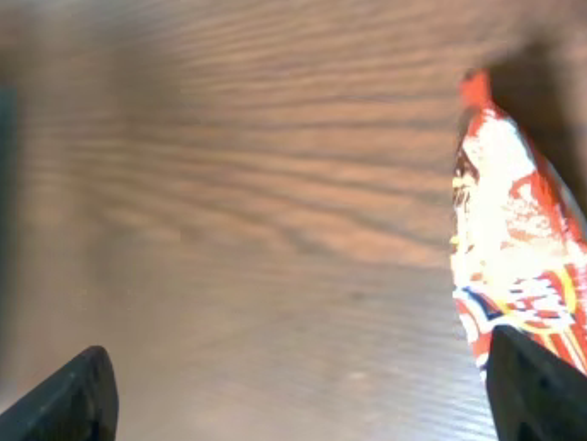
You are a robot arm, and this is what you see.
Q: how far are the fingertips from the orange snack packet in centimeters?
12.4

